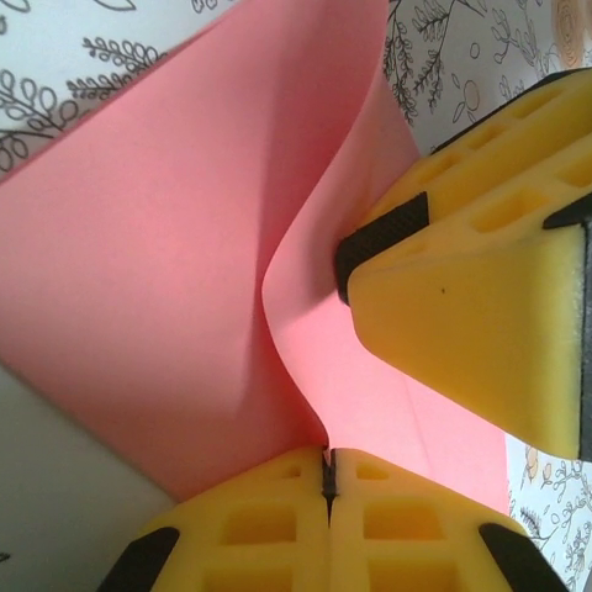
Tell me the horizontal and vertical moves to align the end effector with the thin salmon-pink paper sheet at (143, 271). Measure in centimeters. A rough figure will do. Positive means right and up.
-3, 4
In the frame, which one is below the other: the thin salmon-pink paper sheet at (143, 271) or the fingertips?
the fingertips
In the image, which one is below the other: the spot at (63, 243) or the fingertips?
the fingertips
